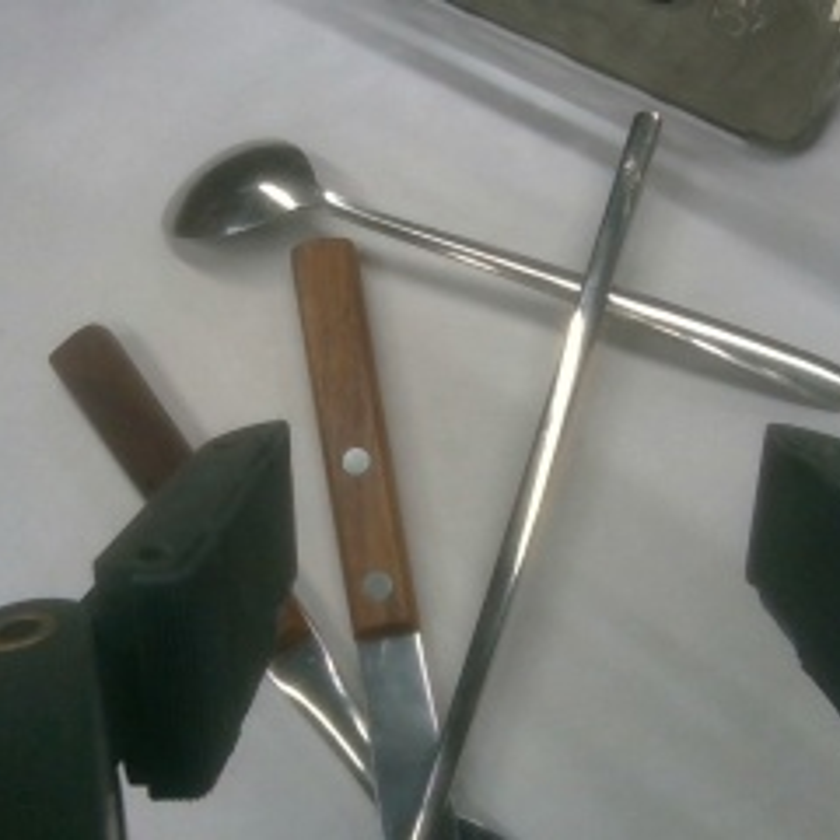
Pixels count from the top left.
| estimated depth of the darker wooden handle at (327,278) (inches) | 7 |
